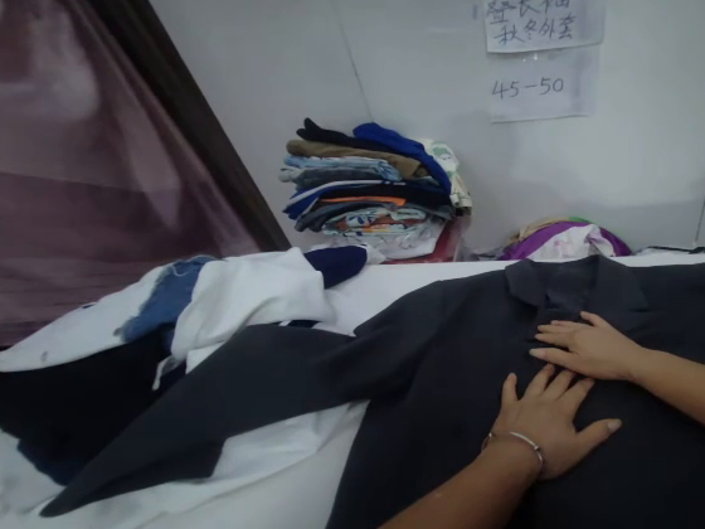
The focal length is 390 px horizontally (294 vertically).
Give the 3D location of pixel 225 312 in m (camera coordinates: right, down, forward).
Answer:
(-0.153, 0.082, 0.575)

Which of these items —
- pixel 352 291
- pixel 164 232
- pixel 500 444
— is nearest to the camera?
pixel 500 444

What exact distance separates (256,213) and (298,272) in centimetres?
145.3

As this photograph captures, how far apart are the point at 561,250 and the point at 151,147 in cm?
156.7

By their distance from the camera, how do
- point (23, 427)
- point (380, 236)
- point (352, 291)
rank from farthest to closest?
point (380, 236) > point (352, 291) > point (23, 427)

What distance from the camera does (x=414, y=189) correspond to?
102.9cm

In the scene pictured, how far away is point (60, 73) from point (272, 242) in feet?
3.138

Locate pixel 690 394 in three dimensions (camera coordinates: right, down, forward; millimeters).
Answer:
(290, 153, 272)

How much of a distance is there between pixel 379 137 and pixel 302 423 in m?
1.012

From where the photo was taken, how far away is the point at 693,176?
98.1cm

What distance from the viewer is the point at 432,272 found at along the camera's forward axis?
0.763m

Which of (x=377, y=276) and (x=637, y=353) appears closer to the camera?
(x=637, y=353)

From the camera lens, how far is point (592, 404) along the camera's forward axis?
1.197ft

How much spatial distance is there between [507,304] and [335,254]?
432mm

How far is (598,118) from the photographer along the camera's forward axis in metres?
0.990

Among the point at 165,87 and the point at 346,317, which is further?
the point at 165,87

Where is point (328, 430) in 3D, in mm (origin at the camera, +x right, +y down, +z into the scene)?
(-24, 254, 477)

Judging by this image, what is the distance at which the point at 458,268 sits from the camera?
0.746m

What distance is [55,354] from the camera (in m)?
0.673

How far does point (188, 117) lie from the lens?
184.4 cm

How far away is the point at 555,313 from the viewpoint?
0.511m

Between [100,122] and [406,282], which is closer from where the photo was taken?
[406,282]

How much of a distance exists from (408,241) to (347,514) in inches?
31.20
